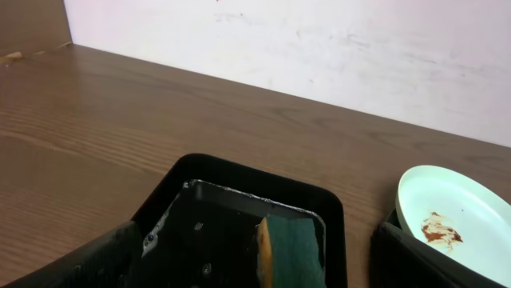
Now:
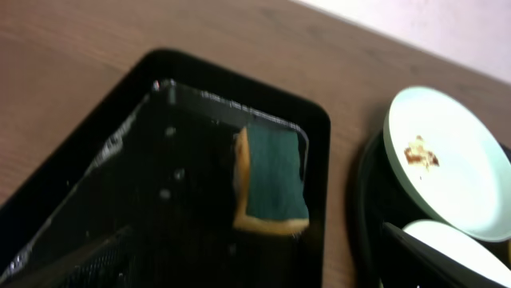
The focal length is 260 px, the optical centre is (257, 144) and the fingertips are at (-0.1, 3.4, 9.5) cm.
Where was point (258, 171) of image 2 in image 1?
[280, 261]
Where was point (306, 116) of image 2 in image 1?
[320, 202]
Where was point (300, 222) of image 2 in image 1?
out of view
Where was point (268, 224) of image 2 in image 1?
out of view
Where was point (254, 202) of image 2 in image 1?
out of view
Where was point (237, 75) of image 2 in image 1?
[255, 171]
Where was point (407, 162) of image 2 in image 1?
[427, 239]
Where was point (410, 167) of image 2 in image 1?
[432, 244]
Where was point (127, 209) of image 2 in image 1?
out of view
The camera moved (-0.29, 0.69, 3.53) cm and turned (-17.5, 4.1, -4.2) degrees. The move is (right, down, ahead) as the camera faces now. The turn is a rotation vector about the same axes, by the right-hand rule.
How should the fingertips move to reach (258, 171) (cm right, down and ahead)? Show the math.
Same point in image 1: (280, 261)
Lens distortion: small
Without the rotation = (280, 261) rotated by (17.5, -4.1, 4.2) degrees = (255, 175)
Shift in y = 175 - 171 = 4 px, too small to triangulate
Estimated depth: about 20.8 cm
Right of the camera = (x - centre x) * depth / focal length = (258 - 257) * 20.8 / 260 = 0.1 cm
Down from the camera = (y - centre y) * depth / focal length = (171 - 144) * 20.8 / 260 = 2.2 cm
Offset = (right, down, depth) - fingertips = (0.1, 2.2, 20.8) - (-0.1, 3.4, 9.5) = (0.2, -1.2, 11.3) cm
Would the fingertips close on that exact spot? no
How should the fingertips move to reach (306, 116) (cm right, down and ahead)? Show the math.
Same point in image 1: (320, 202)
Lens distortion: small
Without the rotation = (320, 202) rotated by (17.5, -4.1, 4.2) degrees = (298, 125)
Shift in y = 125 - 116 = 9 px, too small to triangulate
Estimated depth: about 27.2 cm
Right of the camera = (x - centre x) * depth / focal length = (306 - 257) * 27.2 / 260 = 5.1 cm
Down from the camera = (y - centre y) * depth / focal length = (116 - 144) * 27.2 / 260 = -2.9 cm
Offset = (right, down, depth) - fingertips = (5.1, -2.9, 27.2) - (-0.1, 3.4, 9.5) = (5.2, -6.3, 17.7) cm
Would the fingertips close on that exact spot? no
